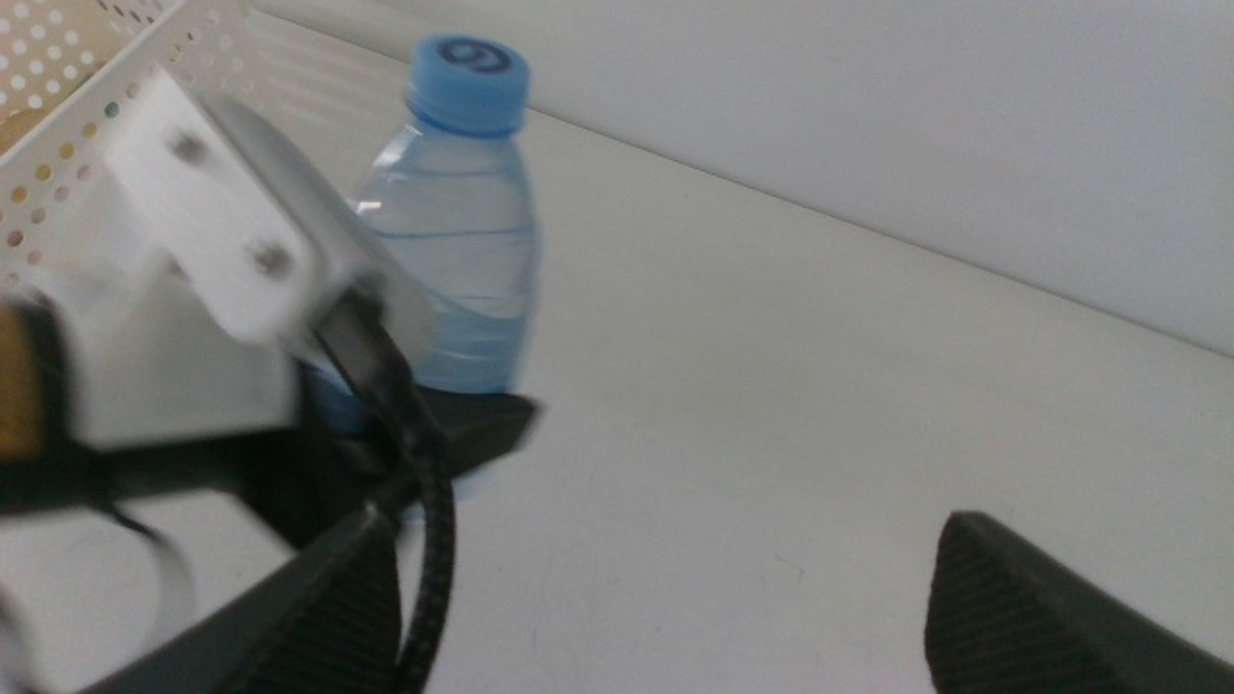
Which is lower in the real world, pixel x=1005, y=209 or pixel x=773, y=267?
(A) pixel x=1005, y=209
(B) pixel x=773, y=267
(B) pixel x=773, y=267
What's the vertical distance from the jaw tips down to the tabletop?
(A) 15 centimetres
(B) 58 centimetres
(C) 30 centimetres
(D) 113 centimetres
(C) 30 centimetres
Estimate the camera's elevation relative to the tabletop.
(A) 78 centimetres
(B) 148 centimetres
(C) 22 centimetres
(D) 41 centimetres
(D) 41 centimetres
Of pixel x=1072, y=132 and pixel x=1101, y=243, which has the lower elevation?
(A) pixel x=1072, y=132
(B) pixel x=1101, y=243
(B) pixel x=1101, y=243
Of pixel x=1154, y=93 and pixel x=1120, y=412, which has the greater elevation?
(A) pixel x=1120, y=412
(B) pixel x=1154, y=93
(B) pixel x=1154, y=93
